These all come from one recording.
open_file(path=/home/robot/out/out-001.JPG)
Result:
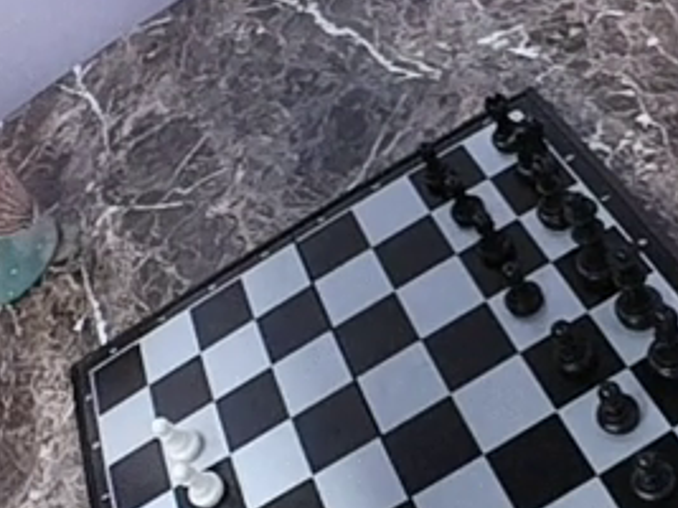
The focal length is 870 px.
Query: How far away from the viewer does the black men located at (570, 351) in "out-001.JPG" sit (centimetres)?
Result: 31.8
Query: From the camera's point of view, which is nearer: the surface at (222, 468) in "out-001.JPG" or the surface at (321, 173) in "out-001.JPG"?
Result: surface at (222, 468) in "out-001.JPG"
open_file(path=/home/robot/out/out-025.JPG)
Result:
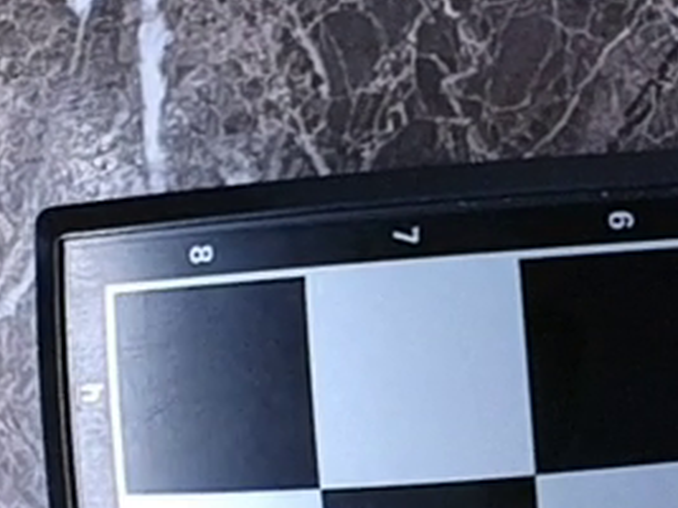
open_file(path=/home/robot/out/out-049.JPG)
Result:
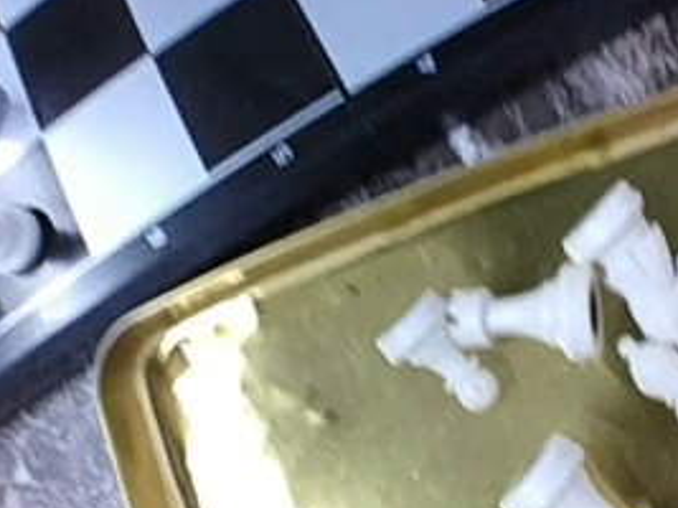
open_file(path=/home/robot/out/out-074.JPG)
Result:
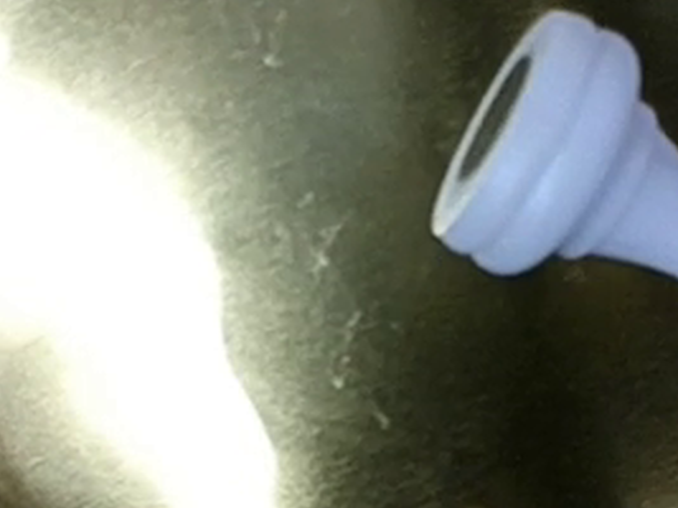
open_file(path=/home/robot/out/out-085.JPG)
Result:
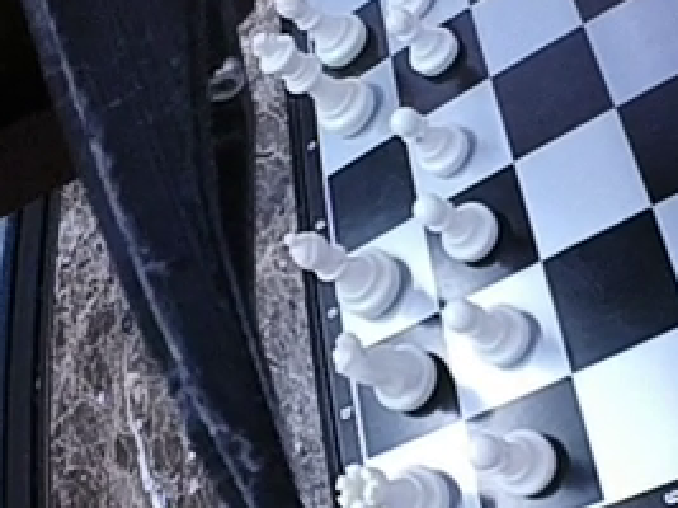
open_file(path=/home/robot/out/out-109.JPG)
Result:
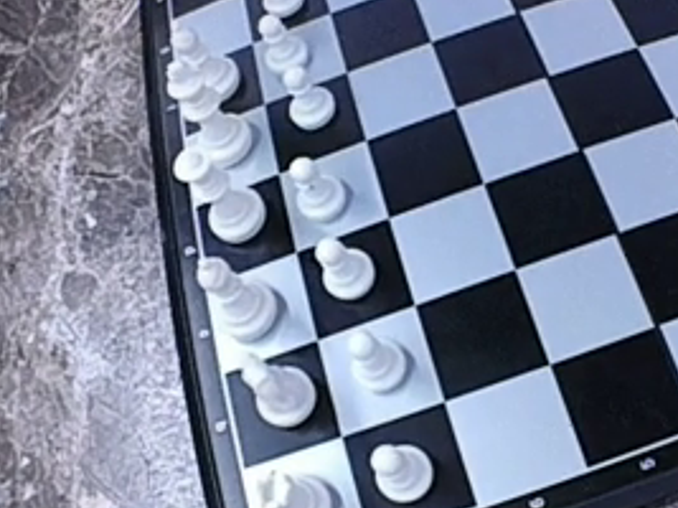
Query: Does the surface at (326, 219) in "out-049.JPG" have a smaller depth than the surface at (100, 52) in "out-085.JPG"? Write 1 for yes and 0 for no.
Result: 0
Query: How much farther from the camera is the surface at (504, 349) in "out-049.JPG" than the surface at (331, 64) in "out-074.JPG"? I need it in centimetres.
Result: 9.9
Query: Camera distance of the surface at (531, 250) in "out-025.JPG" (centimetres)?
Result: 12.4
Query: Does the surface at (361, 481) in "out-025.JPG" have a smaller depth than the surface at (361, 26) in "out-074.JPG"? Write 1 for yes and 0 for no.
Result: 0
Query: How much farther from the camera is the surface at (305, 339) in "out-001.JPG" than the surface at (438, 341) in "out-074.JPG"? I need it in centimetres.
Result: 31.4
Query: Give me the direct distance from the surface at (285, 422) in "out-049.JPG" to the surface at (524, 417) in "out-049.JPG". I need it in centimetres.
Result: 5.0
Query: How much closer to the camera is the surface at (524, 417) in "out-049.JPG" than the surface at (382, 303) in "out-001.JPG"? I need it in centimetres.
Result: 21.4
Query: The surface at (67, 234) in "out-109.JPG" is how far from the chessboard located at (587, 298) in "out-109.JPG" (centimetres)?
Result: 20.3
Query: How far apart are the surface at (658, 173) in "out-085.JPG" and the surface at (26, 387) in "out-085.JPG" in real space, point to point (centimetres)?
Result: 31.6
